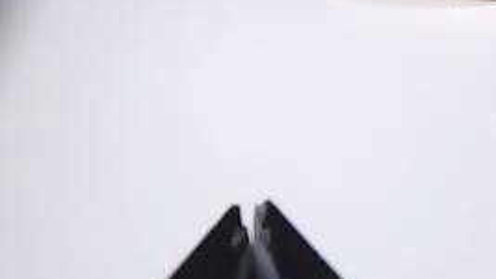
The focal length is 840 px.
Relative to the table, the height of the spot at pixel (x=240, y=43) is 0.000m.
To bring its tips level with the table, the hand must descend 0.103m.
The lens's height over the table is 0.196m.
